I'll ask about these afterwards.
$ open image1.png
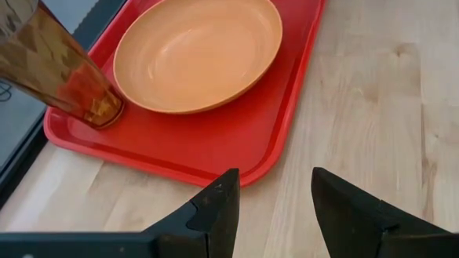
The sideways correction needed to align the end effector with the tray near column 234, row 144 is 3.3 cm left.
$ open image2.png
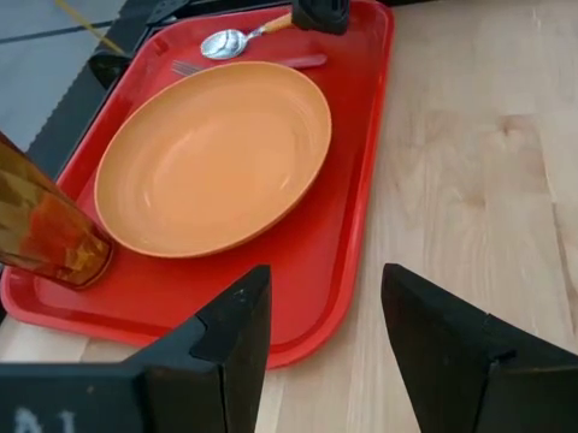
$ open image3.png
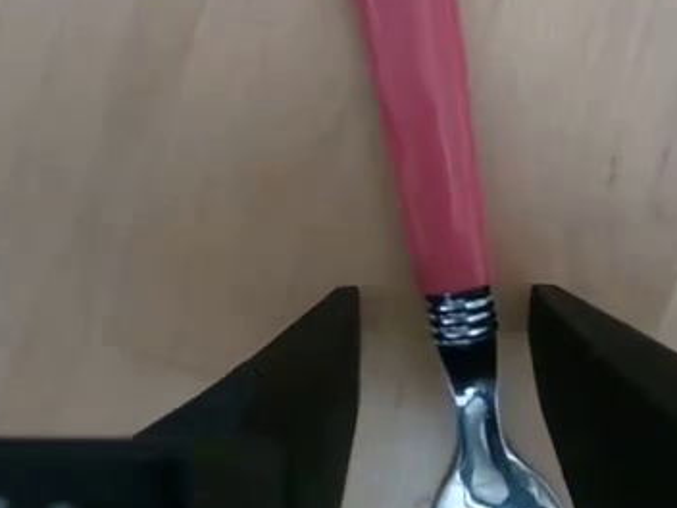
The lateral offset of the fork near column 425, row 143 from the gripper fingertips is 0.4 cm left.
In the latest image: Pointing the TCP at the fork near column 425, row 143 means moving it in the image up.
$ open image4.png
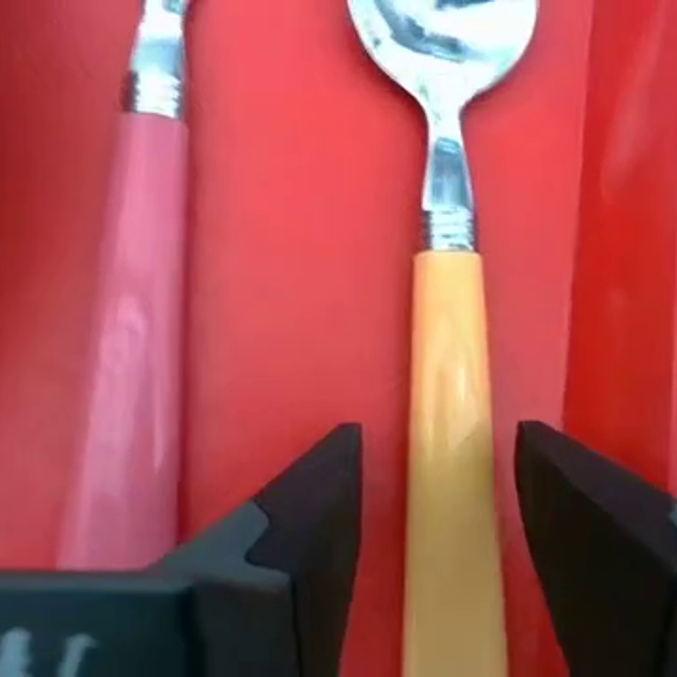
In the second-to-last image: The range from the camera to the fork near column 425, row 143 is 9.8 cm.
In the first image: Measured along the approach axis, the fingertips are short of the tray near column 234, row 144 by 19.5 cm.
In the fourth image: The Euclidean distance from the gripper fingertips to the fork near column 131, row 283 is 5.9 cm.
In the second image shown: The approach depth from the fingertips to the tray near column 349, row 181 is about 25.7 cm.
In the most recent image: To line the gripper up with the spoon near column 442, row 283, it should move 0.1 cm right and 2.6 cm up.
